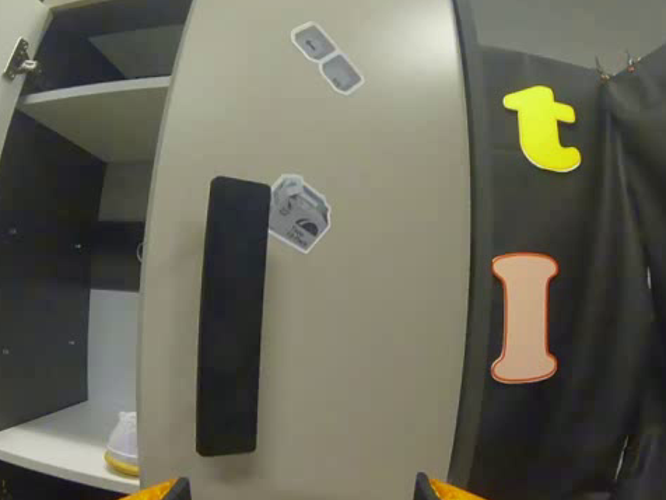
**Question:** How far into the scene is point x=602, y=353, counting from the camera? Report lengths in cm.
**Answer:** 84.8 centimeters

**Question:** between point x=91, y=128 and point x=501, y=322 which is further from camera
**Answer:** point x=501, y=322

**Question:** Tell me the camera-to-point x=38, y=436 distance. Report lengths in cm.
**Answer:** 38.7 centimeters

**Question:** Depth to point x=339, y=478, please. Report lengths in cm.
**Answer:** 27.0 centimeters

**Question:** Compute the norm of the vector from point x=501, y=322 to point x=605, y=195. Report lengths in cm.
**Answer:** 45.1 centimeters

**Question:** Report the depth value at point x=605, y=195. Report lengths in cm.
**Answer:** 92.1 centimeters

